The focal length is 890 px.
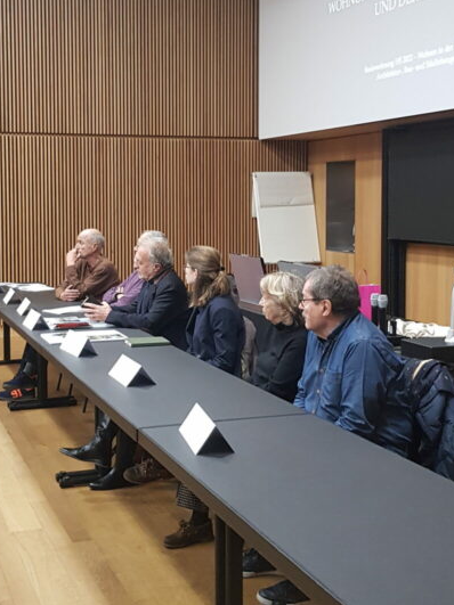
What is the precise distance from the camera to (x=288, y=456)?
2622mm

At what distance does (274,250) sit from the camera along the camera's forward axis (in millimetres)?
10151

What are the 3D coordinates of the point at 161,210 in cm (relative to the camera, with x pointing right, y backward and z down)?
(-74, -993, -104)

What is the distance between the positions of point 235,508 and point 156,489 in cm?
235

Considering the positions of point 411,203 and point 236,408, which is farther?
point 411,203

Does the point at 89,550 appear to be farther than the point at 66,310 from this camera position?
No

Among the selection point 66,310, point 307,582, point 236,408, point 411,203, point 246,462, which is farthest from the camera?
point 411,203

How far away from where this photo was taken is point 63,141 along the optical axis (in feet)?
30.8

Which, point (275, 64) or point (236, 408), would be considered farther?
point (275, 64)

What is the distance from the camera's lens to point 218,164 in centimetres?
1012

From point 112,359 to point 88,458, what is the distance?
84 centimetres

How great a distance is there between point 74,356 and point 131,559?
3.56 ft

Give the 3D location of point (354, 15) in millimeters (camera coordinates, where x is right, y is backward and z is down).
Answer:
(1173, -8168, -2661)

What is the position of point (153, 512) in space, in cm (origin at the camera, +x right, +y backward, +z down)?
(-35, -416, 97)

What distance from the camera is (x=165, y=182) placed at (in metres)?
9.91

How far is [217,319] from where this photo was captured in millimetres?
4477

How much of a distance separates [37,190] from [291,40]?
3.16 metres

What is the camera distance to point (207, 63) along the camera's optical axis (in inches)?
391

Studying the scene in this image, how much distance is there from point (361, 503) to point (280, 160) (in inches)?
333

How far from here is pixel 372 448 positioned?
2683mm

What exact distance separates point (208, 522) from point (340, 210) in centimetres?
645

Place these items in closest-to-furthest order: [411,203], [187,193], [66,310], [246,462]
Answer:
1. [246,462]
2. [66,310]
3. [411,203]
4. [187,193]

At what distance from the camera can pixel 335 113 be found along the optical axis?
340 inches
